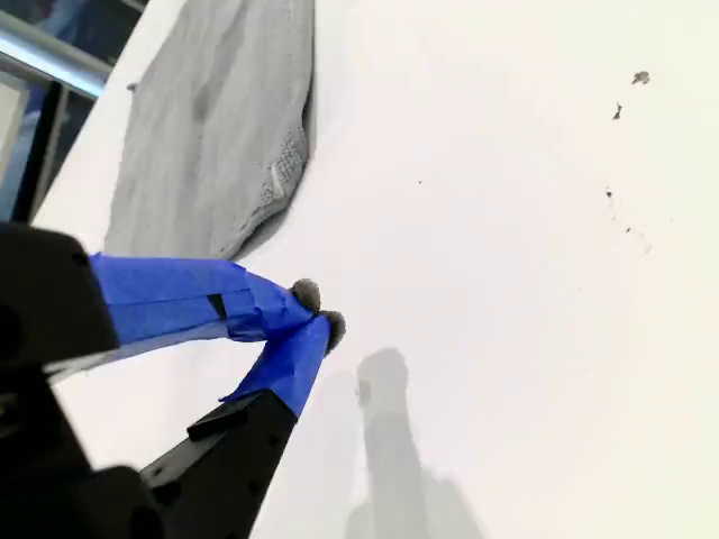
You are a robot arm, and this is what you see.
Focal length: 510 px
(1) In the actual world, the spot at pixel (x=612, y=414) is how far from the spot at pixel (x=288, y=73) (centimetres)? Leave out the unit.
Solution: 21.6
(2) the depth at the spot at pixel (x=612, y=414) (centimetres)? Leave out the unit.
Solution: 10.2
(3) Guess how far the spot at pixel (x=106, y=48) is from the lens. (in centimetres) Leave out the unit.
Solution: 251.8
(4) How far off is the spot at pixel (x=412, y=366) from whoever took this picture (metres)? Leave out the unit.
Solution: 0.146
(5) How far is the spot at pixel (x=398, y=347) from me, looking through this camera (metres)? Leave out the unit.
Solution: 0.152
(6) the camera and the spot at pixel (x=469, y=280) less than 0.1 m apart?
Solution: no
